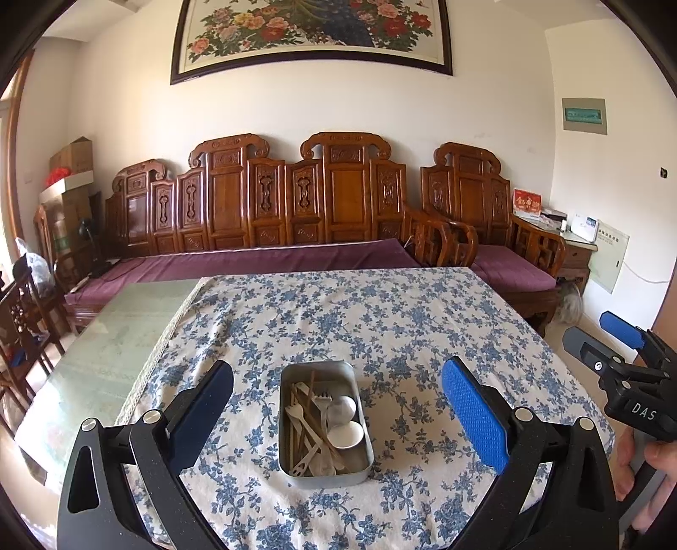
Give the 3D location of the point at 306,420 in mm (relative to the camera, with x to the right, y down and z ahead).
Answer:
(-51, 209, 373)

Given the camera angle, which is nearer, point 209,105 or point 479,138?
point 209,105

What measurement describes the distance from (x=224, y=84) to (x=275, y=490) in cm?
184.0

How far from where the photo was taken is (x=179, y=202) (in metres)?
1.348

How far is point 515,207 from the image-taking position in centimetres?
148.3

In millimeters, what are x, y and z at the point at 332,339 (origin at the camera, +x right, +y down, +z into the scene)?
(-13, 114, 571)

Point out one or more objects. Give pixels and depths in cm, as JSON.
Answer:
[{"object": "grey metal utensil tin", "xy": [324, 423], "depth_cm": 36.7}, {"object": "floral tabletop", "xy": [415, 321], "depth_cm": 63.0}, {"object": "floral-clothed bench", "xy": [381, 321], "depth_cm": 63.3}]

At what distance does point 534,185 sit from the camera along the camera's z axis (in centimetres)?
147.5

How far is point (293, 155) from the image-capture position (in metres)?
1.372

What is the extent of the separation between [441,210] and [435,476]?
4.894 feet

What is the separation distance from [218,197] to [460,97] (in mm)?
1679

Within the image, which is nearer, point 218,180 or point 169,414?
point 169,414

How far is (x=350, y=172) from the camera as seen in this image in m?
1.389

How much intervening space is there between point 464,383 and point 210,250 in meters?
1.610

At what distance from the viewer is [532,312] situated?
1090 millimetres

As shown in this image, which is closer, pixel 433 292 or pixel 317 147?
pixel 433 292

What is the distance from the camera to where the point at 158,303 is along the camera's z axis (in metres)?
0.692

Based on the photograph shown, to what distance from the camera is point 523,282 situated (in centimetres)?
103.2
